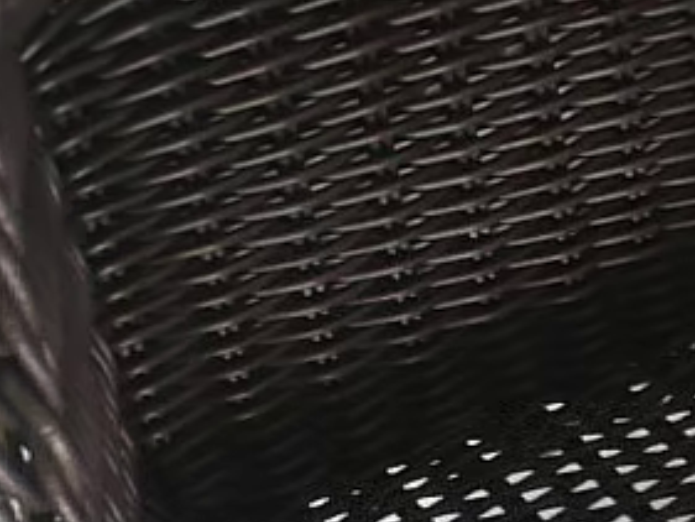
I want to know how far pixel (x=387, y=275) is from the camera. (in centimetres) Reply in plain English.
Maybe 27.9 centimeters.
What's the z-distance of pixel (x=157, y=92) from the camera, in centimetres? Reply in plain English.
That's 24.7 centimeters.
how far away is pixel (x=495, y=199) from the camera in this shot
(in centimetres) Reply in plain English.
Its depth is about 28.7 centimeters.
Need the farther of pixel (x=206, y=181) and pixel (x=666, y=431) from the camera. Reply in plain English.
I think pixel (x=666, y=431).
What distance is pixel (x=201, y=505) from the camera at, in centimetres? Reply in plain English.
I'd estimate 27.2 centimeters.
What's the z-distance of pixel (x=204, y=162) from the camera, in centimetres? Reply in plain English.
Roughly 25.5 centimeters.
